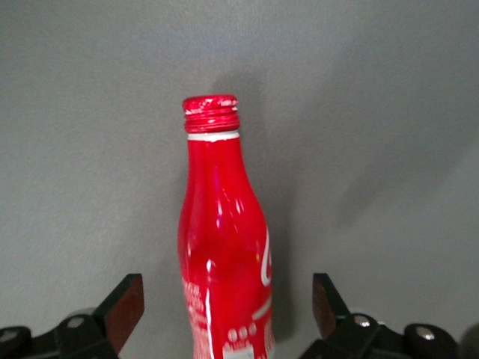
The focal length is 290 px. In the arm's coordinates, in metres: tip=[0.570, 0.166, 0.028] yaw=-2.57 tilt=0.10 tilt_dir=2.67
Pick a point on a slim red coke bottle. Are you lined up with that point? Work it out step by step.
Slim red coke bottle: pixel (223, 238)
Spot straight below the gripper: (224, 278)
Offset right in the picture ~ 0.001 m
Offset up in the picture ~ 0.031 m
Picture right, in the arm's axes = (cos(yaw), sin(yaw)) = (cos(-2.57), sin(-2.57)) = (-0.841, -0.541)
Picture up, in the arm's axes = (-sin(yaw), cos(yaw)) = (0.541, -0.841)
Move = offset right * picture right + offset up * picture up = 0.001 * (-0.841, -0.541) + 0.031 * (0.541, -0.841) = (0.016, -0.027) m
Goal = tip + move = (0.570, 0.166) + (0.016, -0.027) = (0.586, 0.139) m
Length of the move = sqrt(0.016**2 + (-0.027)**2) = 0.031 m
Lined up (within 0.02 m)? 0.031 >= 0.02, so no
